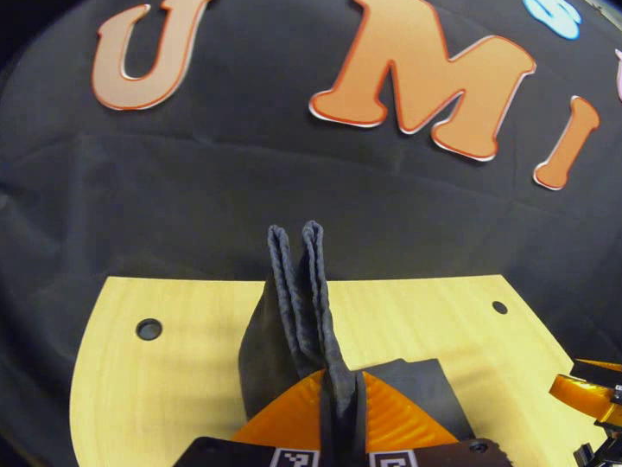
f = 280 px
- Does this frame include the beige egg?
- nope
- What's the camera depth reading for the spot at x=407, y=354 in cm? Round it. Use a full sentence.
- The picture puts the spot at x=407, y=354 at a depth of 46 cm.
